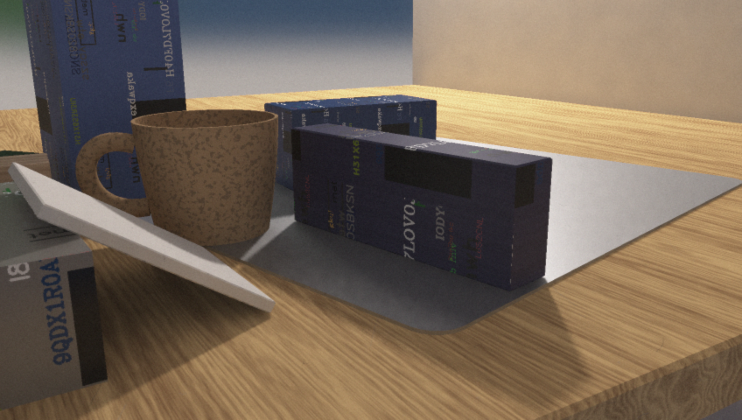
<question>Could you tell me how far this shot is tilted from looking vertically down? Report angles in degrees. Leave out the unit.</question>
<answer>75</answer>
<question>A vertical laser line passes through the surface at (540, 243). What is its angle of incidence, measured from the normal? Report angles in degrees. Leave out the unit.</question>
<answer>90</answer>
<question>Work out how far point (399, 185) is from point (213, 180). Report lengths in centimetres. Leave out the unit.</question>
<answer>9.1</answer>
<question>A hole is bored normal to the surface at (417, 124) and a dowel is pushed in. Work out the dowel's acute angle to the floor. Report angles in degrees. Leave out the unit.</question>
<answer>0</answer>
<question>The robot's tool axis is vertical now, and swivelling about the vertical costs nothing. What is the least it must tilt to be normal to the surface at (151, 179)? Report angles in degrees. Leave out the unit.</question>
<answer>83</answer>
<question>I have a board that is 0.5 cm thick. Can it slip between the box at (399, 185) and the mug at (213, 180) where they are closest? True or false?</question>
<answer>true</answer>
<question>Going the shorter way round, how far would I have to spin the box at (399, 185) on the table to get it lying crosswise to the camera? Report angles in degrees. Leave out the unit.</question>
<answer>47</answer>
